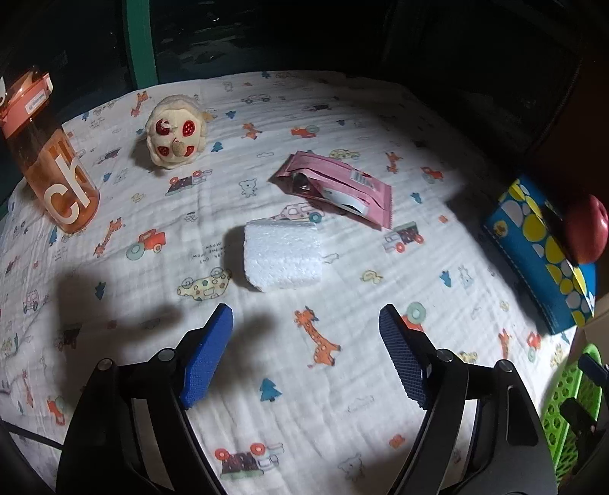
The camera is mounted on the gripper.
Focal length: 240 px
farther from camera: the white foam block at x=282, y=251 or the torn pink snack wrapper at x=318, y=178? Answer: torn pink snack wrapper
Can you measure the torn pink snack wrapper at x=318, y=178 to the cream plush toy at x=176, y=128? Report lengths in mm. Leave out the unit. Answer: 164
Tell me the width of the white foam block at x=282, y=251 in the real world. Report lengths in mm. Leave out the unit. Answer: 60
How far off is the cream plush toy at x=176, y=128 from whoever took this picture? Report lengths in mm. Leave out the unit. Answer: 200
